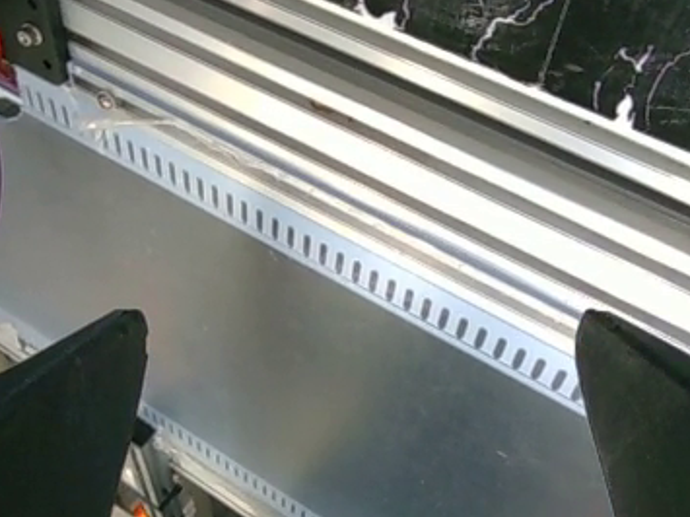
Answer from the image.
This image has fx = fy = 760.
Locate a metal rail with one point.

column 516, row 205

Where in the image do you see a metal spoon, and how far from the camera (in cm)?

I can't spot any metal spoon.

